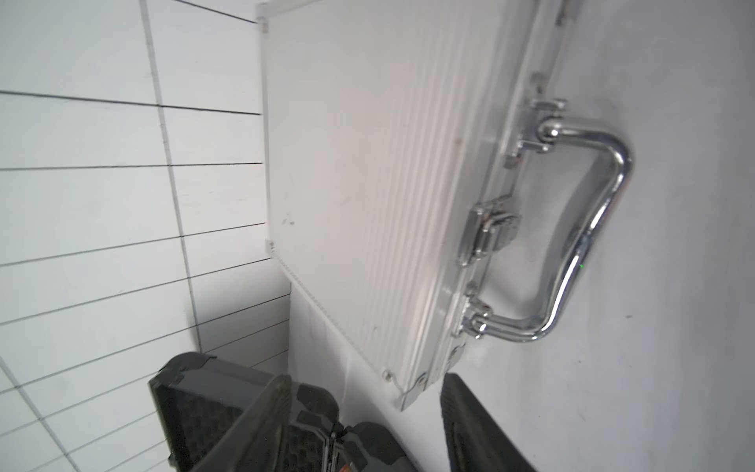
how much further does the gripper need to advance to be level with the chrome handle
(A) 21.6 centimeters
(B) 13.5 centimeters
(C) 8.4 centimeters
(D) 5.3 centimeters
(D) 5.3 centimeters
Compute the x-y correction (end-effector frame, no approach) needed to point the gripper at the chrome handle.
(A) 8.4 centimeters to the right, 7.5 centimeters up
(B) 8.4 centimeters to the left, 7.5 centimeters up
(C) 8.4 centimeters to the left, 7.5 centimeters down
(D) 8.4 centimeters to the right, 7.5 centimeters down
(A) 8.4 centimeters to the right, 7.5 centimeters up
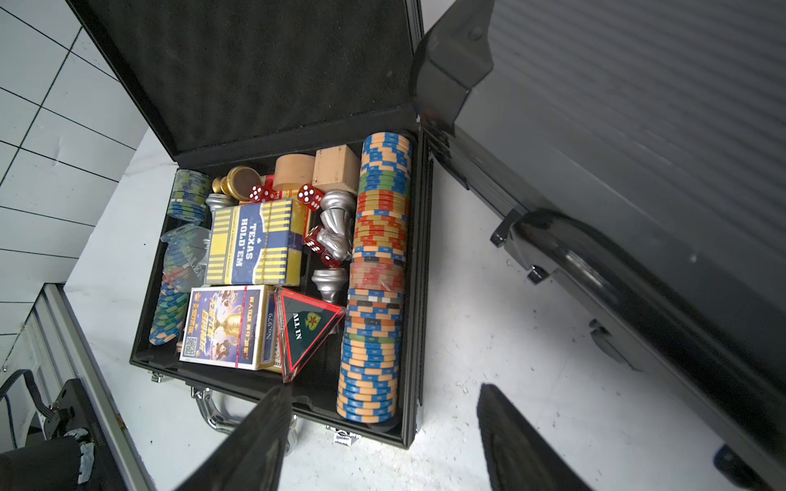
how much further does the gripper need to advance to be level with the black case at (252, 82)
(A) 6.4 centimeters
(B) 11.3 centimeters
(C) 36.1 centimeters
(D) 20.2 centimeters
(D) 20.2 centimeters
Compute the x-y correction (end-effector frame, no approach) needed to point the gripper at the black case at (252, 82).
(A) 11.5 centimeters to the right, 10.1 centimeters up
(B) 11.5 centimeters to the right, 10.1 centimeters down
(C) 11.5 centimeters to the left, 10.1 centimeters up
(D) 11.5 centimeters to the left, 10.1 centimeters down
(C) 11.5 centimeters to the left, 10.1 centimeters up
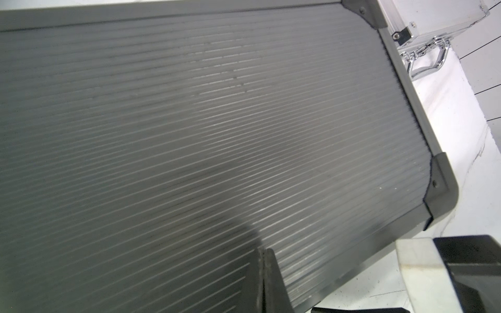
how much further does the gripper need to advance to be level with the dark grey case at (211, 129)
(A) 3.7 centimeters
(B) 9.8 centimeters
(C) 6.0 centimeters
(A) 3.7 centimeters
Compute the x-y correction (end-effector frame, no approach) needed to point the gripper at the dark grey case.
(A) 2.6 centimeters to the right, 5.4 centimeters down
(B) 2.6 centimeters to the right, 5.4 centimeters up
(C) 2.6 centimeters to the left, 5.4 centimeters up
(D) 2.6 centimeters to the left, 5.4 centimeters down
(C) 2.6 centimeters to the left, 5.4 centimeters up
